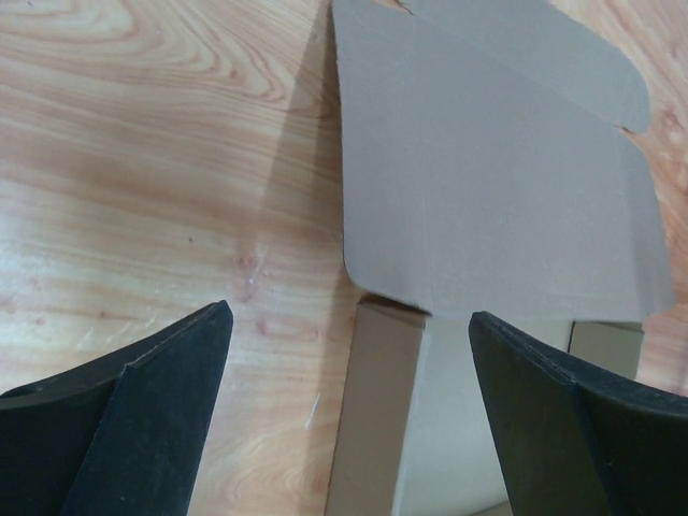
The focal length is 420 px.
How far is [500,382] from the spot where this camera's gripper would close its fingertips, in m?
0.06

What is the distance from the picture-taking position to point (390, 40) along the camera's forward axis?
248mm

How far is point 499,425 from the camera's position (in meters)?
0.12

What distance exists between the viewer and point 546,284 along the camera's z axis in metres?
0.28

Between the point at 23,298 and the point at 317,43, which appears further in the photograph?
the point at 317,43

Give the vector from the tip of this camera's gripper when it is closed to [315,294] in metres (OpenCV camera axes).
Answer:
(-0.020, 0.000, 0.097)

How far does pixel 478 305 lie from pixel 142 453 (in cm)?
18.8

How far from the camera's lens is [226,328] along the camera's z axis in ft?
0.48

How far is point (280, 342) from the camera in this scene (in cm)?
23.8

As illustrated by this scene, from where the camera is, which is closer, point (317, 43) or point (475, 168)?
point (317, 43)

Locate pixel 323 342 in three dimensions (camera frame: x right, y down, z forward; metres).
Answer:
(-0.017, 0.049, 0.254)

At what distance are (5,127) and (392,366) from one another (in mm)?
206

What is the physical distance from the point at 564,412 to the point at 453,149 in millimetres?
205

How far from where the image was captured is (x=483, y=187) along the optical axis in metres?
0.27

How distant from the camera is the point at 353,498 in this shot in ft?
0.83

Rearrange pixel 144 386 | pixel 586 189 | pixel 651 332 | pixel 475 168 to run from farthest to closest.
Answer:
pixel 651 332, pixel 586 189, pixel 475 168, pixel 144 386

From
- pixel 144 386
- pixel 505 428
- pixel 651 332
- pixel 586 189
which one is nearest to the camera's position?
pixel 144 386

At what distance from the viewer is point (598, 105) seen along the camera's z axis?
14.83 inches

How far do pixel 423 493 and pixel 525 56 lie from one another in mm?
343

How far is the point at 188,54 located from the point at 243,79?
0.088 ft

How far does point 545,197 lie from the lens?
0.30 m

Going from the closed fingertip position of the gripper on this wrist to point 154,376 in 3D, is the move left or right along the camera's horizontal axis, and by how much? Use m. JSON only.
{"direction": "left", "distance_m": 0.043}

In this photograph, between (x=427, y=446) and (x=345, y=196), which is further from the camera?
(x=427, y=446)

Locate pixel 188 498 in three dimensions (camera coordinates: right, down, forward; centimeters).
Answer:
(-4.5, 6.5, 11.4)

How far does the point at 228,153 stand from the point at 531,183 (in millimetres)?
211

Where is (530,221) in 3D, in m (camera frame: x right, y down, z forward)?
(0.124, -0.028, 0.288)

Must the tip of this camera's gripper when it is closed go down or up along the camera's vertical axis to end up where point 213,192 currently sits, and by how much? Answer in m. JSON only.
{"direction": "up", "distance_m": 0.052}
